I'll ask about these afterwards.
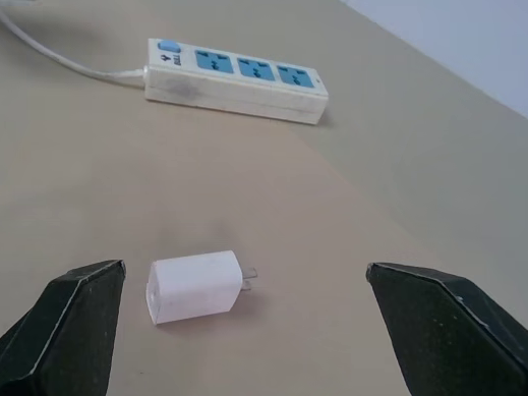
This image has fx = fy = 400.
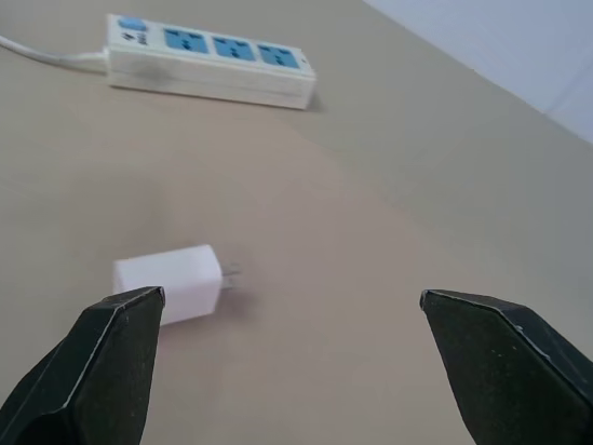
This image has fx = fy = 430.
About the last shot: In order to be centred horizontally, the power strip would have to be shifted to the right.
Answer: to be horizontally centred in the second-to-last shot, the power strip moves right.
